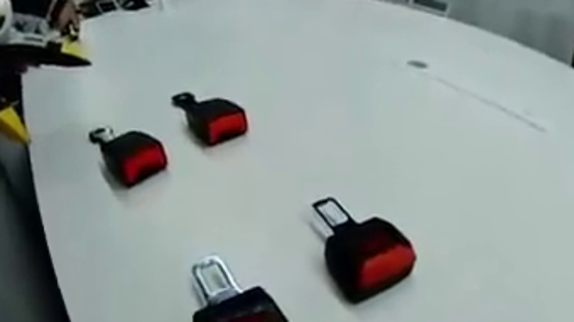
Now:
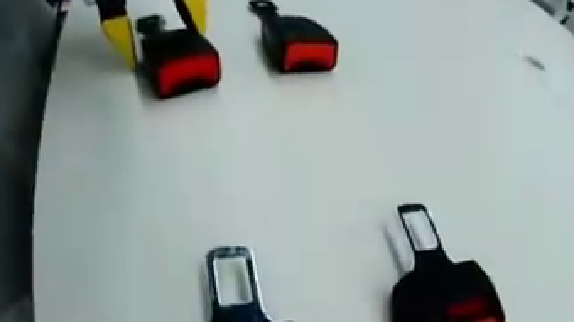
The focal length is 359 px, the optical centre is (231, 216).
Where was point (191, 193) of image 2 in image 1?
[169, 240]
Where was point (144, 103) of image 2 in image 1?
[116, 193]
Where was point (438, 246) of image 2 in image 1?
[348, 219]
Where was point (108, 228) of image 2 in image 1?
[118, 277]
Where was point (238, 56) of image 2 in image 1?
[175, 141]
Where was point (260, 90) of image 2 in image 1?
[198, 160]
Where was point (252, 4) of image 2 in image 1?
[174, 99]
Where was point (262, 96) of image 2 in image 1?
[201, 164]
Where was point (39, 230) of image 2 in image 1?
[67, 293]
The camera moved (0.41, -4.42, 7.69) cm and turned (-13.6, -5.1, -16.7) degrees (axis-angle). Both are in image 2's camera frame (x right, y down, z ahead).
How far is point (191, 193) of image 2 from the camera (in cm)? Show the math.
In image 1: (169, 240)
Lens distortion: small
With the camera's turn undone = (169, 240) rotated by (13.6, 5.1, 16.7) degrees = (209, 141)
Parallax in y = 141 - 193 = -52 px
Pixels from centre = 141 - 216 = -75 px
Depth = (focal length · move down - pixels from centre · move ahead) / parallax = (359 · (-4.42) - (-75) · 7.69) / (-52) = (-1586.78 - (-576.75)) / (-52) = -1010.03 / (-52) = 19.4 cm
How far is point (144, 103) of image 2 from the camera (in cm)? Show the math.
In image 1: (116, 193)
Lens distortion: too large to triangulate
Depth by eye ≈ 24.6 cm
